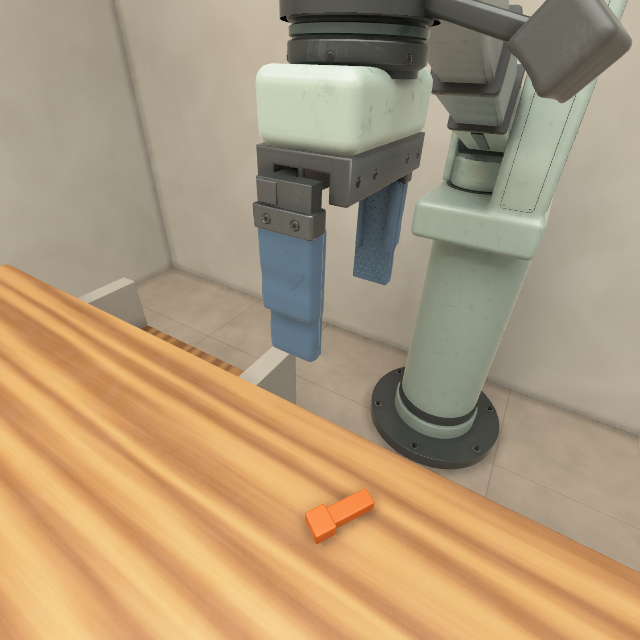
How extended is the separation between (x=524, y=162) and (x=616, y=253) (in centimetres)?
69.1

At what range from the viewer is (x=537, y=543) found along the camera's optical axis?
352 millimetres

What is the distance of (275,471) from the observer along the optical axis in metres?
0.407

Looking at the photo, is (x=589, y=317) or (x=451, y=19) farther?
(x=589, y=317)

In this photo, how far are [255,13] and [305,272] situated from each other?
1660mm

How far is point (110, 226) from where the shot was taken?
1.970 metres

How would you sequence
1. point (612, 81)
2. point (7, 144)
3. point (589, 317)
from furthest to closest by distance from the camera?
point (7, 144) → point (589, 317) → point (612, 81)

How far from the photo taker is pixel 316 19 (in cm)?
14.3

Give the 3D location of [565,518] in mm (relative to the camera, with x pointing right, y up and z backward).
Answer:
(753, -609, -1124)

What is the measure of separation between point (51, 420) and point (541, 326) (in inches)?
58.72

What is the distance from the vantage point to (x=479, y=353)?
1.097 metres

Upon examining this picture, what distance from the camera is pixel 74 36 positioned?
61.99 inches

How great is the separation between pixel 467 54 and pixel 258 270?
1765 millimetres

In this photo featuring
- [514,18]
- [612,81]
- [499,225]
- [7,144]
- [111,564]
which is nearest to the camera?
[514,18]

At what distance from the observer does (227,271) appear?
85.11 inches

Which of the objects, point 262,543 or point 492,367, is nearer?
point 262,543

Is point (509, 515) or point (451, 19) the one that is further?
point (509, 515)

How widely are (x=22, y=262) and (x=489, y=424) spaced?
2.111 meters

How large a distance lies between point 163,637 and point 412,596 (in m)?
0.204

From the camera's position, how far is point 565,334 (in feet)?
4.422

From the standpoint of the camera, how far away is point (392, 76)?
152 millimetres

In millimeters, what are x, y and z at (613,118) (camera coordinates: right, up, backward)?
(808, 554, -1008)

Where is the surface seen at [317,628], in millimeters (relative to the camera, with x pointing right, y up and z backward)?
(-2, -248, -294)
